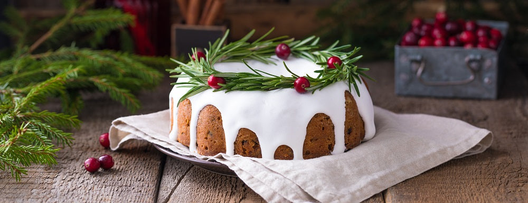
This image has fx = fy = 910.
For the galvanized metal container and the white icing, which is farther from the camera? The galvanized metal container
How far is it from pixel (x=508, y=174) over to the dark plate at (x=199, y=162)? Round it. Approximately 35 cm
Estimate how far the rosemary wreath at (x=264, y=55) lies from the white icing at (x=276, y=109) in the physical scene. Round it. Approximately 16 cm
How far from the camera would you say the baked cake crust is? Round it. Approximately 97 cm
Check whether the distance from the camera to the rosemary wreath exceeds 70 cm. Yes
